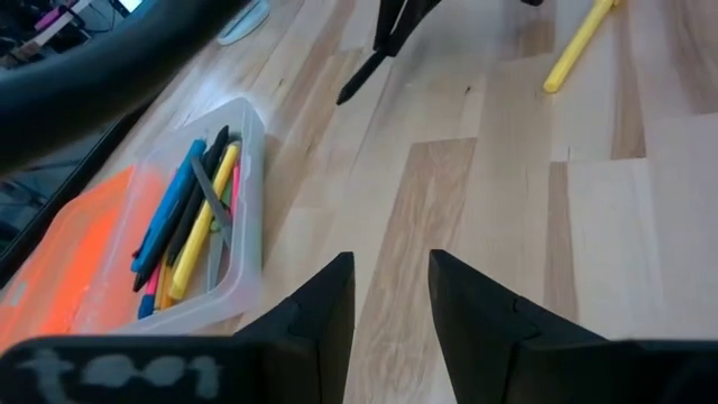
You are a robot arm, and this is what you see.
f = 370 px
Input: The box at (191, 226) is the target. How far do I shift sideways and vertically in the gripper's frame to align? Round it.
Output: 15 centimeters left, 6 centimeters down.
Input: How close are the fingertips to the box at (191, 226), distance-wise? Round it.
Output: Roughly 24 centimeters.
